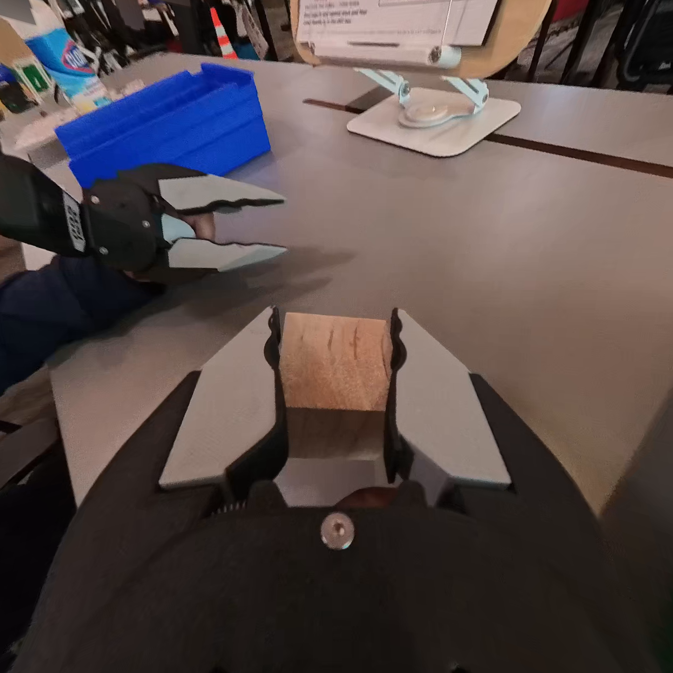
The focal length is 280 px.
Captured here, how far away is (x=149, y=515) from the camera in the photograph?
55 mm

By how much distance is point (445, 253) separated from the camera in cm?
28.1

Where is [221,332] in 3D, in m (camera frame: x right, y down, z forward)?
(-0.116, -0.004, 0.282)

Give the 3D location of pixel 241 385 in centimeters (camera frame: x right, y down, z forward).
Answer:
(-2.9, 1.5, 8.6)

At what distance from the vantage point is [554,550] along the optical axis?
5.1cm

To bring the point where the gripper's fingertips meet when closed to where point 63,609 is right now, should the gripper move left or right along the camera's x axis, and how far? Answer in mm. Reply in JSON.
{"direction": "left", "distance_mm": 42}

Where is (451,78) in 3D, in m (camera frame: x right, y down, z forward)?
(0.136, -0.305, 0.334)

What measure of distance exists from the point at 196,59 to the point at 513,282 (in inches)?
57.43

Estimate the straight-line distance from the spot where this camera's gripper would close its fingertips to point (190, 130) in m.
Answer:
0.43

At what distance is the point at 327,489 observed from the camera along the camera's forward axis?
0.19 meters

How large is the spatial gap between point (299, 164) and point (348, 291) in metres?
0.29

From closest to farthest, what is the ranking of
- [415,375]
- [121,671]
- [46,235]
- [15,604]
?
[121,671], [415,375], [46,235], [15,604]

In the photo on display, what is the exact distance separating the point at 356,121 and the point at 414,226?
0.30m

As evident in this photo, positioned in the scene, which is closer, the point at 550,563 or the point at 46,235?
the point at 550,563

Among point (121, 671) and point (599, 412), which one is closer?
point (121, 671)

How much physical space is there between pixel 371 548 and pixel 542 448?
49 mm

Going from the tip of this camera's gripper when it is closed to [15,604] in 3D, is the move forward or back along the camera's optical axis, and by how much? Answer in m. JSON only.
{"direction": "forward", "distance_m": 0.094}

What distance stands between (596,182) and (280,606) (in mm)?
427

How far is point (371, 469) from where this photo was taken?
18.8 cm

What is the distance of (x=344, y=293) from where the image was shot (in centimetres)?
27.8

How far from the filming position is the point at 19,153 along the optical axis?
32.73 inches

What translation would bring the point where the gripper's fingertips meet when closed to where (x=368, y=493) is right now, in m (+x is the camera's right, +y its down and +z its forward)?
(0.022, 0.117, 0.032)

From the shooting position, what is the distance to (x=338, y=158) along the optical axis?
1.420ft

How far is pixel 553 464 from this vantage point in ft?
0.21

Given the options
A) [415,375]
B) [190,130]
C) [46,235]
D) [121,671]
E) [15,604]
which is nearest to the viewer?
[121,671]

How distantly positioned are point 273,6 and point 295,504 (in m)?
7.67

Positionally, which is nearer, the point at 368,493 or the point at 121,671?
the point at 121,671
